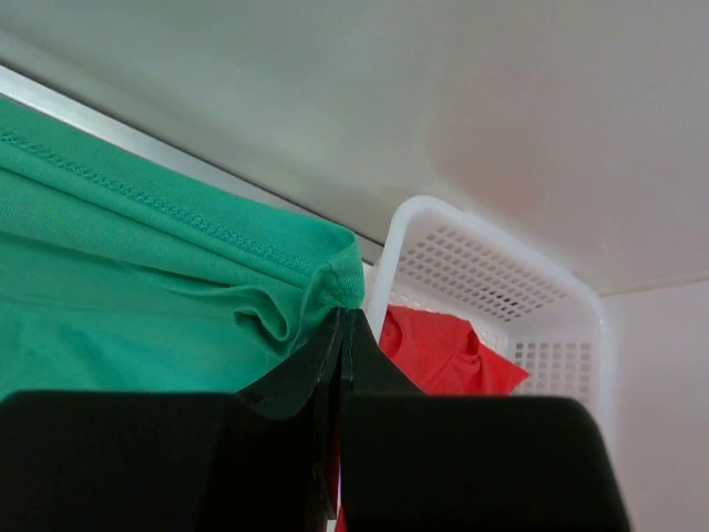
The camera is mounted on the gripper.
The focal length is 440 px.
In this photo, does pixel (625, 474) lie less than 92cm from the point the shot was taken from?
yes
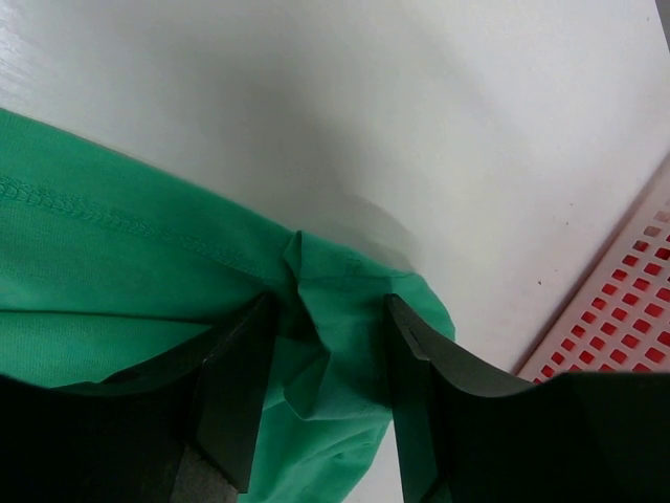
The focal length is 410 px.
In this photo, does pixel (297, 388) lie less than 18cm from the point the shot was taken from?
yes
